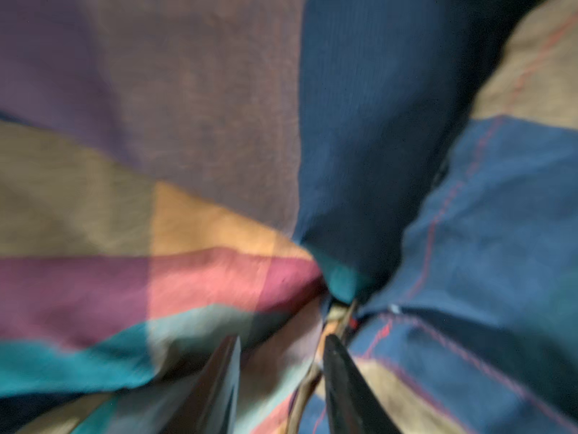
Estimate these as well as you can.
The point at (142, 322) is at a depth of 10.2 cm.
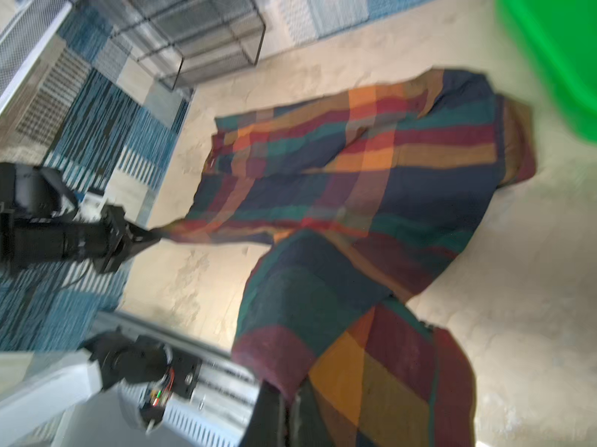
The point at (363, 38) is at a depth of 57.6 cm.
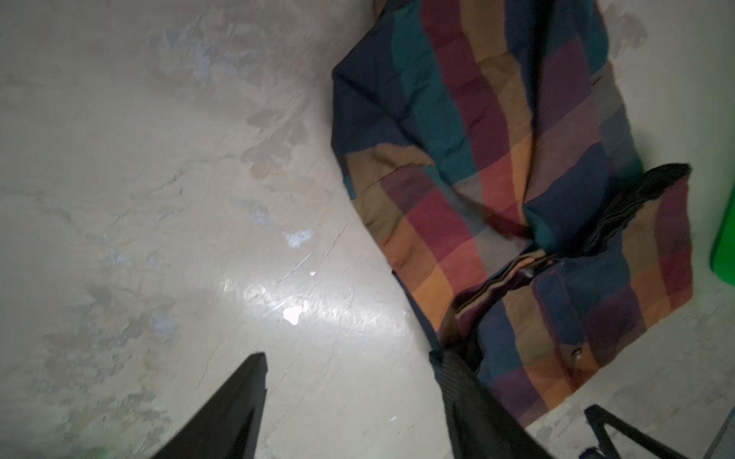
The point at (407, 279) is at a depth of 21.4 cm.
